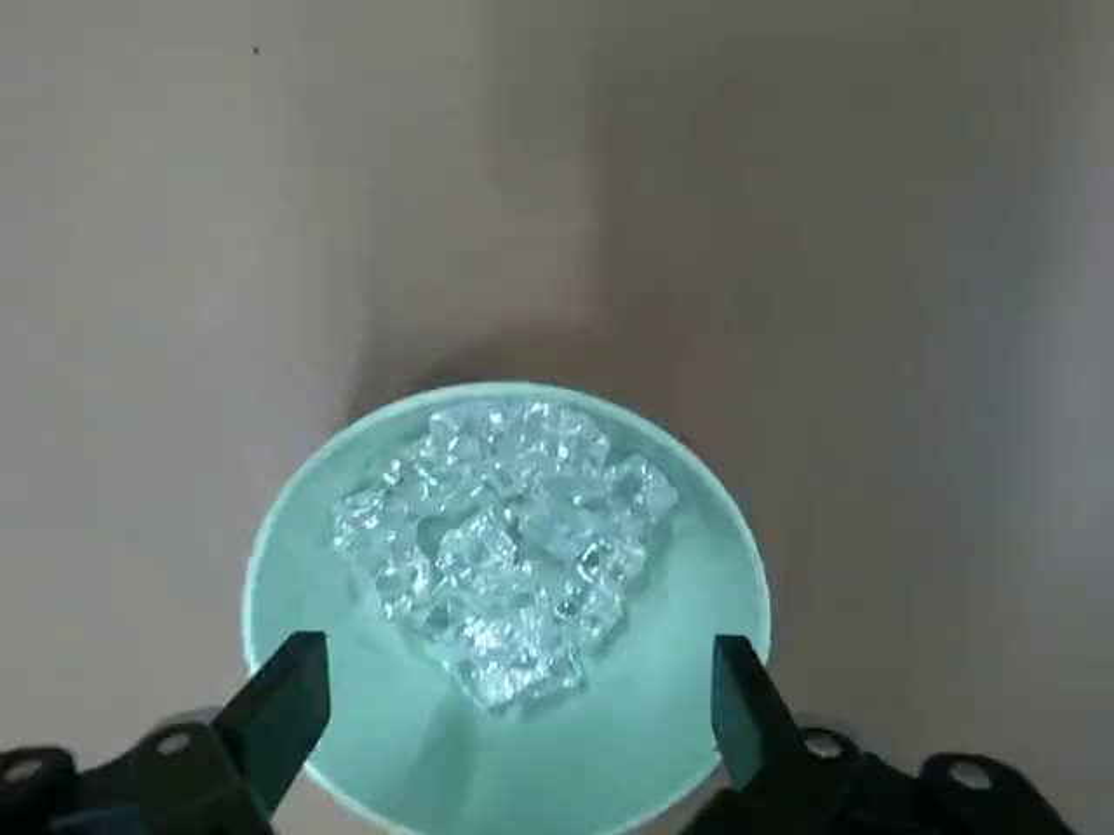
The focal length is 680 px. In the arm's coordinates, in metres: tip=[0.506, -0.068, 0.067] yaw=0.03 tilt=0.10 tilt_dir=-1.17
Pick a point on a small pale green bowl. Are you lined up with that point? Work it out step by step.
Small pale green bowl: at (408, 755)
Where the gripper would land: (529, 556)
Gap right in the picture ≈ -0.037 m
Gap up in the picture ≈ -0.056 m
Picture right, in the arm's axes = (cos(yaw), sin(yaw)) = (cos(0.03), sin(0.03)) = (1.000, 0.030)
Picture up, in the arm's axes = (-sin(yaw), cos(yaw)) = (-0.030, 1.000)
Move = gap right × picture right + gap up × picture up = -0.037 × (1.000, 0.030) + (-0.056) × (-0.030, 1.000) = (-0.035, -0.057) m
Target = tip + move = (0.506, -0.068) + (-0.035, -0.057) = (0.471, -0.125) m
Length of the move = √((-0.035)² + (-0.057)²) = 0.067 m
Lined up (within 0.02 m)? 0.067 ≥ 0.02, so no
